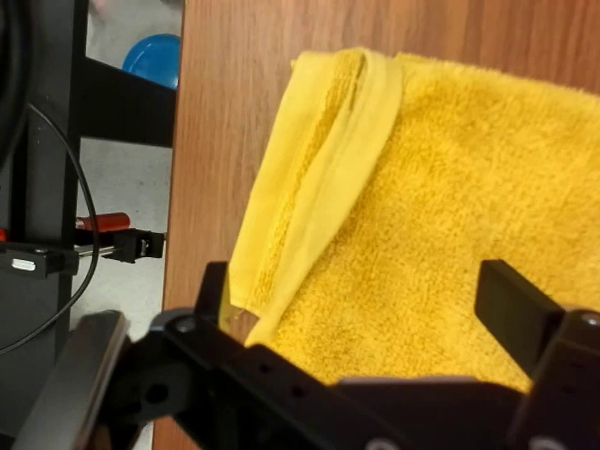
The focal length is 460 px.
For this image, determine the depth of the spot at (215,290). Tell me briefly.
Depth: 131 mm.
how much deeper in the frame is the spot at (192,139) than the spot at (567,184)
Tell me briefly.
Something like 47 mm.
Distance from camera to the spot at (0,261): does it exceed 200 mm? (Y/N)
Y
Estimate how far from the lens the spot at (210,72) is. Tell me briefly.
Close to 242 mm.
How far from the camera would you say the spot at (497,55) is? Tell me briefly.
Maybe 207 mm.
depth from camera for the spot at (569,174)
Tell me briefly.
202 mm.
